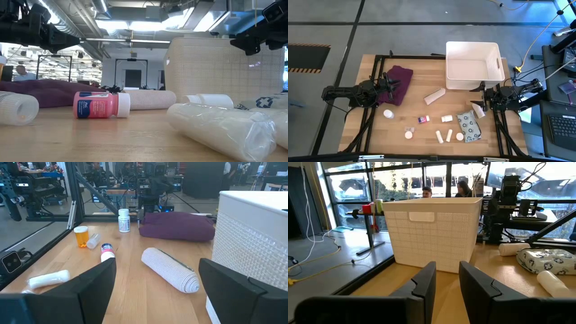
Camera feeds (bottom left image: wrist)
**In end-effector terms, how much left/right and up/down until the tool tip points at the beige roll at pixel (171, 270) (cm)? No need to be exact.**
5 to the right, 12 down

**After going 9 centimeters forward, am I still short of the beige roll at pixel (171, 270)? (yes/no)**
yes

